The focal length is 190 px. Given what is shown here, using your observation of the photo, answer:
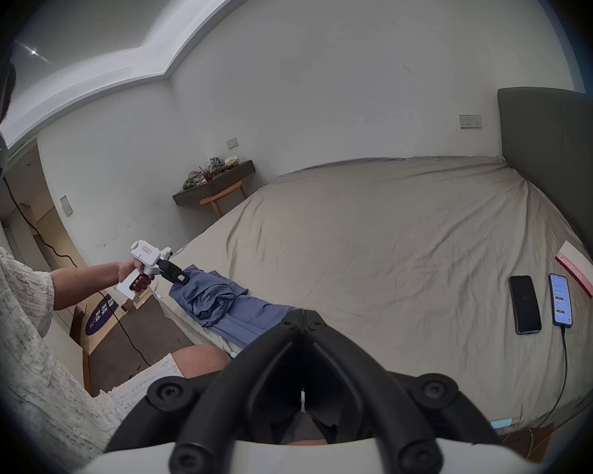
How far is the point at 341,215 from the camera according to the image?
79.0 cm

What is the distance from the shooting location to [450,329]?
0.274m

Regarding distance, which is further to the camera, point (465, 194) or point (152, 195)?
point (152, 195)

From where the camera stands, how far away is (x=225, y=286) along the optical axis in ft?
1.754

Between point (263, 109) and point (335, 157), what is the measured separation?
2.653 feet

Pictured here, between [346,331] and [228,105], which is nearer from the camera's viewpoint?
[346,331]

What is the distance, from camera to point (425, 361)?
0.252 m

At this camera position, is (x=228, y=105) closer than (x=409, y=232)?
No

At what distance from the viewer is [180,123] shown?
197.8cm

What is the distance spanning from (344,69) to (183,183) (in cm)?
220.5

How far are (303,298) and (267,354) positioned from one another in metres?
0.448

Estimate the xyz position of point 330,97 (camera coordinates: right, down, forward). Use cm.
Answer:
(25.1, -105.1, 118.9)

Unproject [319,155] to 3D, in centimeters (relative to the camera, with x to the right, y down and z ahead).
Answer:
(19.8, -69.6, 153.9)

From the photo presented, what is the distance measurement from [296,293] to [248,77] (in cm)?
187.0

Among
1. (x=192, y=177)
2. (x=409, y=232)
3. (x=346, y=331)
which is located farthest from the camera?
(x=192, y=177)

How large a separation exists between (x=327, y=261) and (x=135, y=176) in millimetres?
2373

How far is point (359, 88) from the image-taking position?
104.7 centimetres

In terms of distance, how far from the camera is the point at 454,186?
26.35 inches

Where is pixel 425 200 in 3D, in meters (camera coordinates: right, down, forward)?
(0.532, -0.147, 0.668)

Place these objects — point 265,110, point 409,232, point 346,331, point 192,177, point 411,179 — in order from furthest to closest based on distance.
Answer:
1. point 192,177
2. point 265,110
3. point 411,179
4. point 409,232
5. point 346,331

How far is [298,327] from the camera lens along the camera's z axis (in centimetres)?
8.4

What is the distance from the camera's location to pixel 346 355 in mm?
62

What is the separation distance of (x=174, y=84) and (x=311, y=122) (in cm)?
209.4
